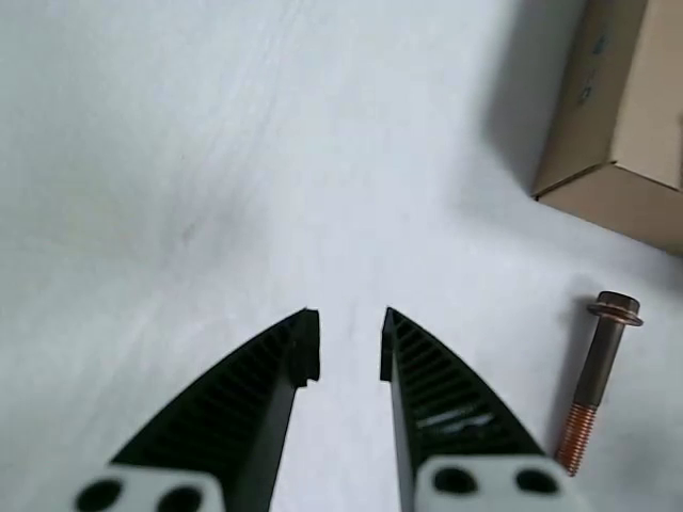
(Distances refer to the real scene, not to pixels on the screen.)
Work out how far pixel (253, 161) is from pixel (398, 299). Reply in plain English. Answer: The vector from pixel (253, 161) to pixel (398, 299) has a length of 8.6 centimeters.
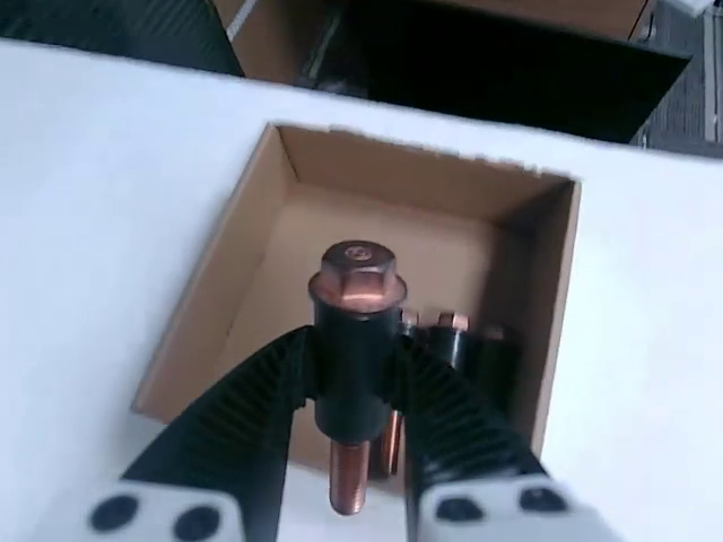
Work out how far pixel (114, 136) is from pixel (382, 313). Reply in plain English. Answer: The vector from pixel (114, 136) to pixel (382, 313) has a length of 31.2 centimeters.
